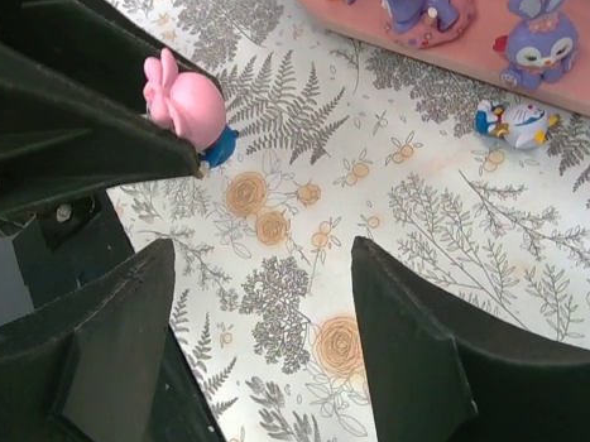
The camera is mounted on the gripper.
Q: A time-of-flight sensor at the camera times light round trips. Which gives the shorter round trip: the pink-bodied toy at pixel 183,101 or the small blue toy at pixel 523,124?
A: The pink-bodied toy.
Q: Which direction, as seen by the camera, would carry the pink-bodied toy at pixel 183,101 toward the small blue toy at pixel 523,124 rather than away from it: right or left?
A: Right.
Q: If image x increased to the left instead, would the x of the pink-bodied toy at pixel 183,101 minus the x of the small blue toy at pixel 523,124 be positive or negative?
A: Positive.
